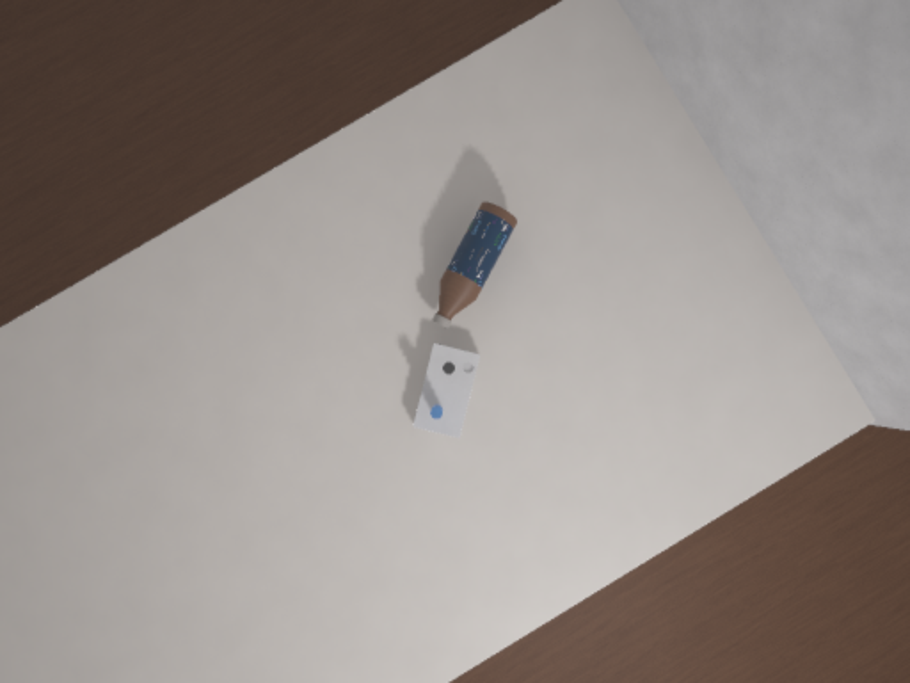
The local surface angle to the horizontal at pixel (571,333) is 0 degrees.
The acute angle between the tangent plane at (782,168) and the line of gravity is 0 degrees.
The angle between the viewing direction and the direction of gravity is 2 degrees.
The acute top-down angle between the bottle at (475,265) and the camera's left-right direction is 62 degrees.
